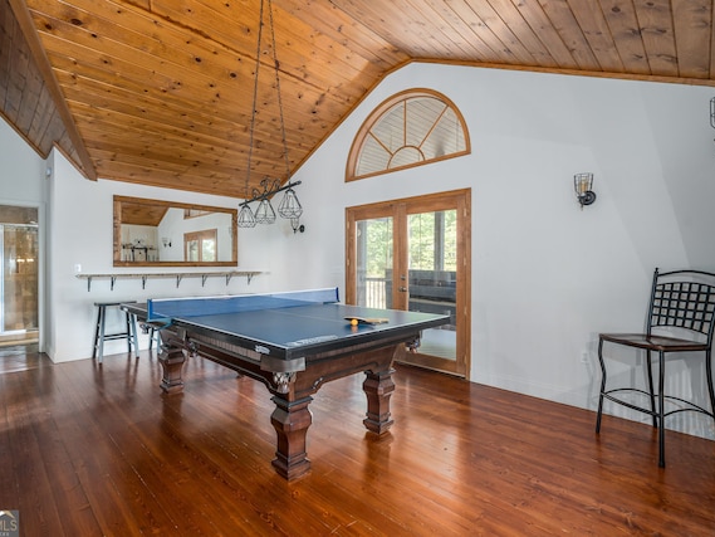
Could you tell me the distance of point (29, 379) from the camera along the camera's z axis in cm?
392

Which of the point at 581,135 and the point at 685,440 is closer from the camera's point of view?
the point at 685,440

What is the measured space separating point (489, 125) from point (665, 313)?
2.25 metres

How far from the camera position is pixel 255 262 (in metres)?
6.51

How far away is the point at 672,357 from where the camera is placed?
9.64 feet

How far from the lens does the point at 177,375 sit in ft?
11.8

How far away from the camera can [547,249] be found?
356cm

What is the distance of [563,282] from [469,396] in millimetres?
1341

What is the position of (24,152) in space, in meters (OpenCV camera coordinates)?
(-4.67, -1.62, 5.12)

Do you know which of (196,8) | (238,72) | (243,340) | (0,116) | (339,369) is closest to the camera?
(243,340)

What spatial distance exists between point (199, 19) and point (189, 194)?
2.86 m

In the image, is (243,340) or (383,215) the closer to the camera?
(243,340)

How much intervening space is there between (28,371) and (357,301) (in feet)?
13.1

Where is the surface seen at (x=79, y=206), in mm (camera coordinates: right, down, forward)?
(-3590, -795, 4744)

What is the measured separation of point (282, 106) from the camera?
473 cm

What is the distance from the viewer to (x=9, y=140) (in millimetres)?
4986

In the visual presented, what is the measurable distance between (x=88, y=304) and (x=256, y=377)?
3.84m

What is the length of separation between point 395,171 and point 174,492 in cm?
395

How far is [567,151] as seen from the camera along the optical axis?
341 centimetres

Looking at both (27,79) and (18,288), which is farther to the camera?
(18,288)

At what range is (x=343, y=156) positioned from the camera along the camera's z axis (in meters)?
5.39

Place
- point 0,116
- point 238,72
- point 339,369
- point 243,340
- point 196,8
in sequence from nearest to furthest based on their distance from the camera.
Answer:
point 243,340, point 339,369, point 196,8, point 238,72, point 0,116

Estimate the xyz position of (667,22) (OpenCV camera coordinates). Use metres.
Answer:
(1.74, -1.38, 2.22)
